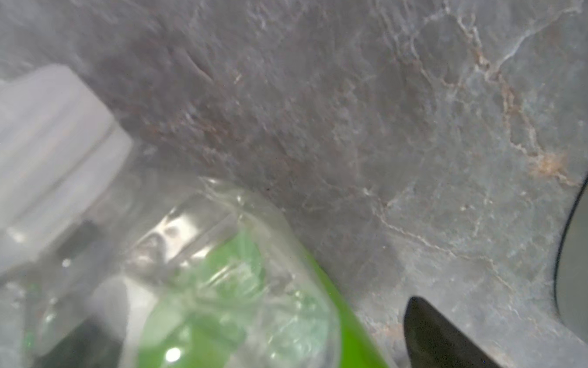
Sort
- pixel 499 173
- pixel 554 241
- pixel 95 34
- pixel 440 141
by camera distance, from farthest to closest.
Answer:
pixel 554 241 → pixel 499 173 → pixel 440 141 → pixel 95 34

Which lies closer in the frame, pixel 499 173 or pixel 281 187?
pixel 281 187

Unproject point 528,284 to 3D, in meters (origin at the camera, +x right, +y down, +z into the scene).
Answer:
(0.127, 0.050, 0.188)

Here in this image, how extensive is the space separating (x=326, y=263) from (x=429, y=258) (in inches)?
2.08

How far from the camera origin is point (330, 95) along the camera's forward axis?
0.313 feet

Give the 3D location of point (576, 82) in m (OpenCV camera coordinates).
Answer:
(0.117, -0.041, 0.136)

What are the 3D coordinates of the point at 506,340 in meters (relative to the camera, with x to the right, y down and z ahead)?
(0.125, 0.085, 0.205)

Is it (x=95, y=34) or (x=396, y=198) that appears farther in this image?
(x=396, y=198)

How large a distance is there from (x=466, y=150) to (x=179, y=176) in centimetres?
11.2

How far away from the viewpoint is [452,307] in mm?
170

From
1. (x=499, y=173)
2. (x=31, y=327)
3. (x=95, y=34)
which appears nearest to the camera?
(x=95, y=34)

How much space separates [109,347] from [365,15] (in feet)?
0.390

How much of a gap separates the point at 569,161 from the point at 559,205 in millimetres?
22

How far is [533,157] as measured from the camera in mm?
145

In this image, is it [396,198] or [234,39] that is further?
[396,198]

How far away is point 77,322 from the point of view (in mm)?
81

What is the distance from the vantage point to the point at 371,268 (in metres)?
0.135

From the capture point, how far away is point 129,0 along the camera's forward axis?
64 millimetres

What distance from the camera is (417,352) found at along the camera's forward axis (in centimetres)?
9.8

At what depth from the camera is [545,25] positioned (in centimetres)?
11.7

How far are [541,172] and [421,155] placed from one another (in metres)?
0.072

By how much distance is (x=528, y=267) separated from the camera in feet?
0.593

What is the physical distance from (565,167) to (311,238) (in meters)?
0.130
